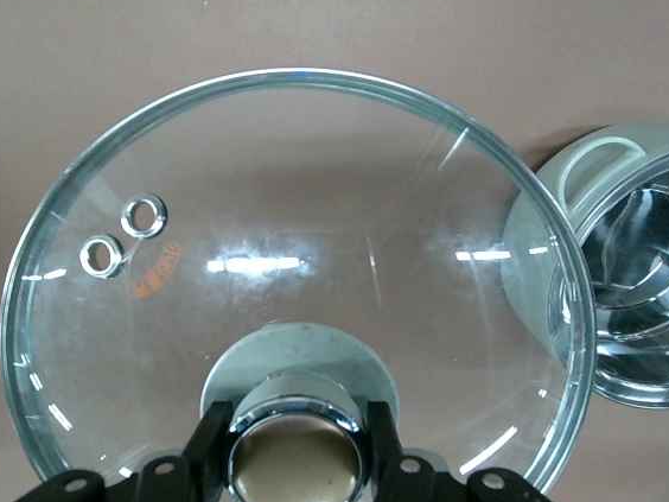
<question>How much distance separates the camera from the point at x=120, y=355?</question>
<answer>Relative to the camera, the point at x=120, y=355 sits at a depth of 211 millimetres.</answer>
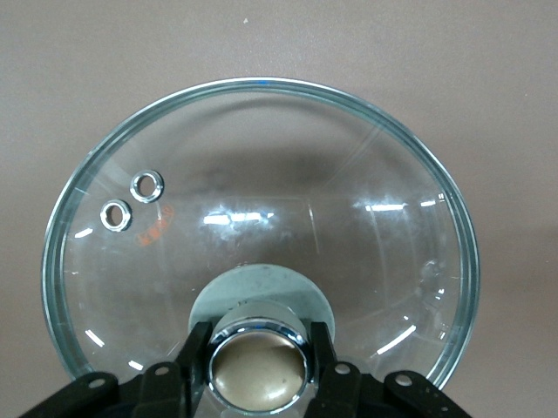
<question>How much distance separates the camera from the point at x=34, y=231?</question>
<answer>Relative to the camera, the point at x=34, y=231 sits at a depth of 246 millimetres.</answer>
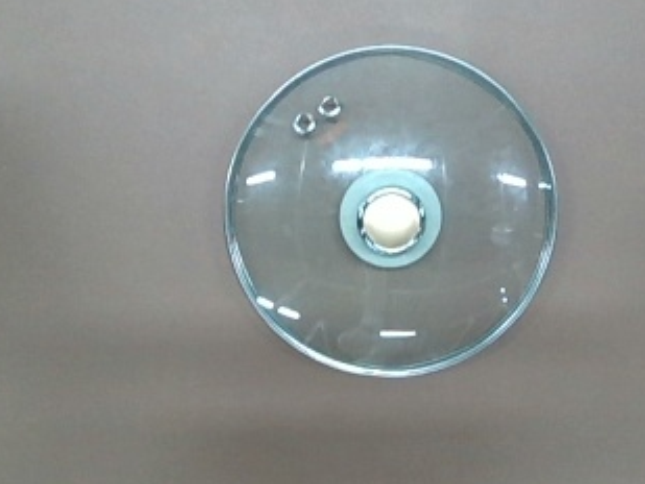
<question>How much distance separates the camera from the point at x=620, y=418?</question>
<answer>Relative to the camera, the point at x=620, y=418 sits at a depth of 609 millimetres.</answer>
